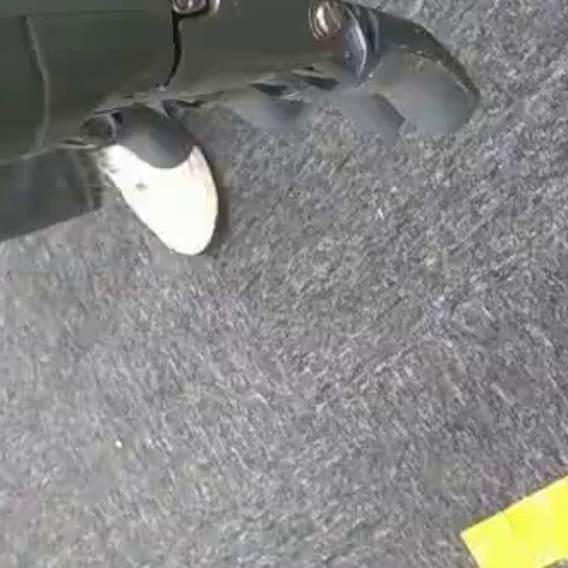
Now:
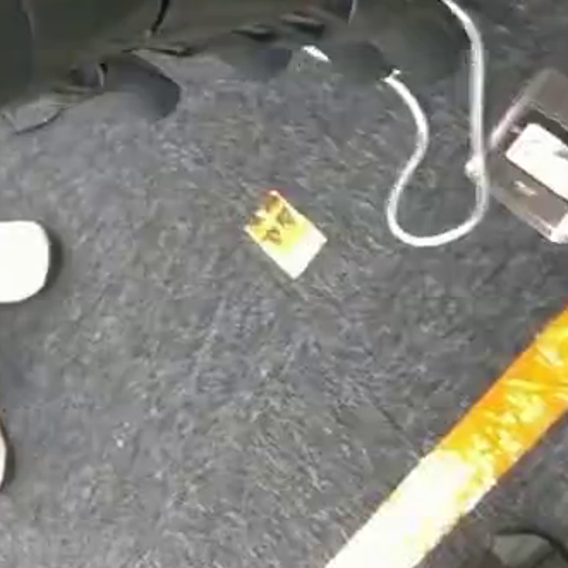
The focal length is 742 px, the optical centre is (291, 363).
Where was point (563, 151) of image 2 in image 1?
out of view
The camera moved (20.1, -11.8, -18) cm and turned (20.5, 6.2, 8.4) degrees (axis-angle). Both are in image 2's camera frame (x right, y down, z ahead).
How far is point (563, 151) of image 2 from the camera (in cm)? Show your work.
Same point in image 1: out of view, so can't triangulate
Estimated depth: about 51.8 cm
